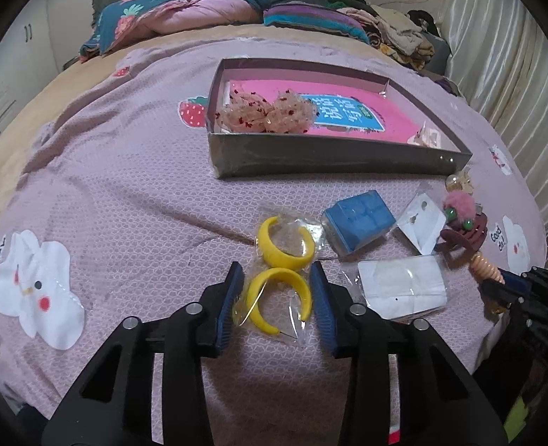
Q: Which of the point at 196,107 and the point at 280,69 is the camera farther from?
A: the point at 280,69
Q: What's the camera depth reading for the point at 349,248, in cm? No need to be exact.
A: 12 centimeters
Q: Checking: how far is the point at 256,105 from my camera right now, in cm? No need to be exact.
A: 17 centimeters
Q: Measure the point at 194,214 to the point at 397,188, straight line. (in cm) No need to be exact.
A: 17 centimeters
Q: Depth to the point at 244,116, please. (in cm) No need to be exact.
A: 16 centimeters
Q: How much farther away does the point at 397,188 sit than the point at 194,214, in cm? No need to be exact.
A: 3 centimeters
